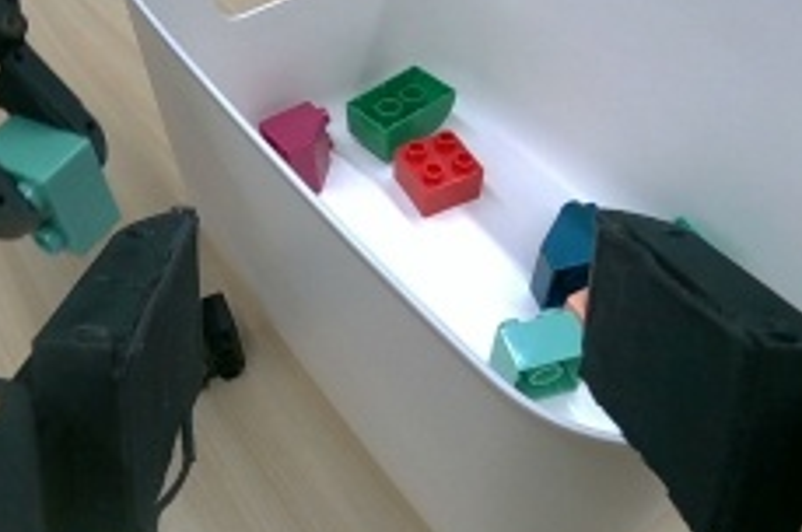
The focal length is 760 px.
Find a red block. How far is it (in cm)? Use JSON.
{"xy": [439, 169], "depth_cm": 35.8}
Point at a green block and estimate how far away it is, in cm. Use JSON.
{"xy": [397, 113], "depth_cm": 38.3}
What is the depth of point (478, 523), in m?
0.214
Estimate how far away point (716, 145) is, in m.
0.299
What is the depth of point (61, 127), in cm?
21.5
